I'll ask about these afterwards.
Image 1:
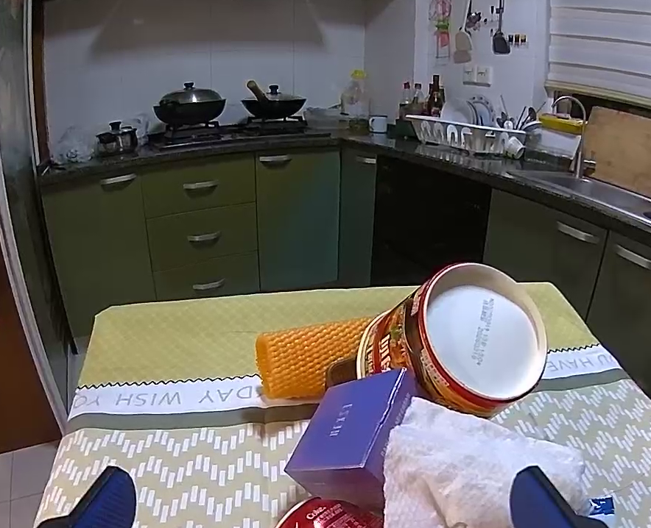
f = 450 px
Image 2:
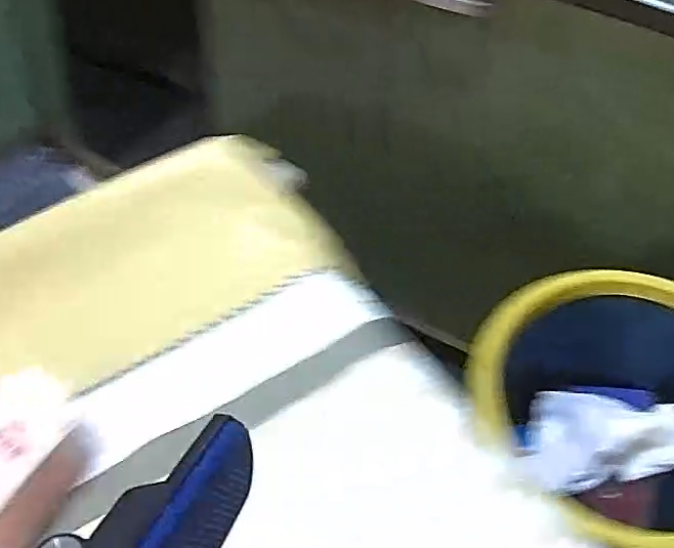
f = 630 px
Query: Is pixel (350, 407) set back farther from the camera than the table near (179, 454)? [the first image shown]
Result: Nope
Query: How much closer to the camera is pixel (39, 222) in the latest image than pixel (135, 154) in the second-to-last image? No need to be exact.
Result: 129 centimetres
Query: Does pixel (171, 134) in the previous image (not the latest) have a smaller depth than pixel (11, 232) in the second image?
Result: Nope
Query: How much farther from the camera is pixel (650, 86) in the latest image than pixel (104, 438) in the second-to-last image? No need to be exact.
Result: 31 centimetres
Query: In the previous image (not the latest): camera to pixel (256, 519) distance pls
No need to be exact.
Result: About 28 centimetres
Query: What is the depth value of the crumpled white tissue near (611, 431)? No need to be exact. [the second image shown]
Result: About 40 centimetres
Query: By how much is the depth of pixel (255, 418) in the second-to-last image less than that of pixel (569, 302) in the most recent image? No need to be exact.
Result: 7 centimetres
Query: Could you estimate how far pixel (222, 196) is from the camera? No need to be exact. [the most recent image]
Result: About 44 centimetres
